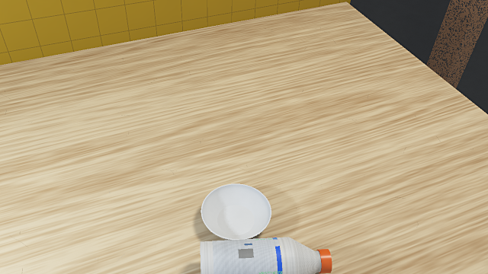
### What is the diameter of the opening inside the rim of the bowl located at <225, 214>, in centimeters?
9.6 cm.

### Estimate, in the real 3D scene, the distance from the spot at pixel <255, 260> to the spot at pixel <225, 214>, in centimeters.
13.2 cm.

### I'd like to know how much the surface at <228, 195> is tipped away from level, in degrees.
42°.

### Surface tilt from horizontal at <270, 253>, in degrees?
7°.

